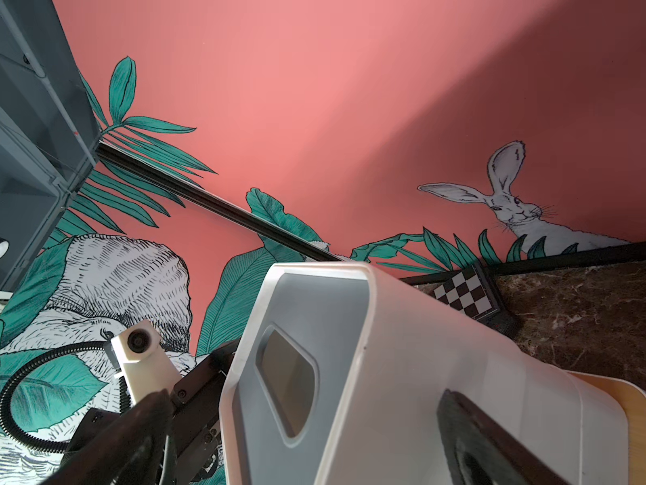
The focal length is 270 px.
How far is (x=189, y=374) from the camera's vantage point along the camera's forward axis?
0.846ft

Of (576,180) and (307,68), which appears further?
(576,180)

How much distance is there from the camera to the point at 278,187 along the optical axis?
655mm

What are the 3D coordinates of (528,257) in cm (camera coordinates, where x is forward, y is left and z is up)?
(59.5, -42.0, -3.0)

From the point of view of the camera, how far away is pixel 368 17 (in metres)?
0.300

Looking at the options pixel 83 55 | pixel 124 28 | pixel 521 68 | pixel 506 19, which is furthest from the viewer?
pixel 83 55

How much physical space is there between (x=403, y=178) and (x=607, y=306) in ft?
1.200

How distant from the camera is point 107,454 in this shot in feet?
0.198

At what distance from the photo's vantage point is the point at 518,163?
0.406m

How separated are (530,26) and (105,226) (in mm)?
857

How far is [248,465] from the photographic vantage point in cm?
16.4

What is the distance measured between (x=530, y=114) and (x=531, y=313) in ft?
1.206

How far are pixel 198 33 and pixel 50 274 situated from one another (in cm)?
61.3

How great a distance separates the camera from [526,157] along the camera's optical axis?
15.50 inches

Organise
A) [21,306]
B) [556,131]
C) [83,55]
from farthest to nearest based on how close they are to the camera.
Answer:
[21,306]
[83,55]
[556,131]

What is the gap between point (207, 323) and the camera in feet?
2.374

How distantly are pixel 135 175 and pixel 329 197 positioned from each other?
54.7 centimetres

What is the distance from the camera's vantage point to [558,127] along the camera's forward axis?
1.129ft

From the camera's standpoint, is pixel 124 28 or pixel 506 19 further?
pixel 124 28

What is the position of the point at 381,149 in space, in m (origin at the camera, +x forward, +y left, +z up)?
(0.459, -0.094, 0.142)

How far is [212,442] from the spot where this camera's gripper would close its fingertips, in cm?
21.7

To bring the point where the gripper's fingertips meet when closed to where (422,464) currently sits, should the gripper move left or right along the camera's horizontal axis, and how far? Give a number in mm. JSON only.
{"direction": "right", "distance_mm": 51}

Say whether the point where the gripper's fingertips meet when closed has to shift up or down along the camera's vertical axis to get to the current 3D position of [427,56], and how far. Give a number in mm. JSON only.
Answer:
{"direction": "up", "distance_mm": 246}

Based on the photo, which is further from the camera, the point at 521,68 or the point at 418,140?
the point at 418,140

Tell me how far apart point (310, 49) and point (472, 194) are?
1.112 feet

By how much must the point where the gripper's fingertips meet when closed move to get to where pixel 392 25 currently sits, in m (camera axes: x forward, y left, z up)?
(0.206, -0.079, 0.267)

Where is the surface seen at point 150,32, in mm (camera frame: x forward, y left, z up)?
(394, 260, 294)
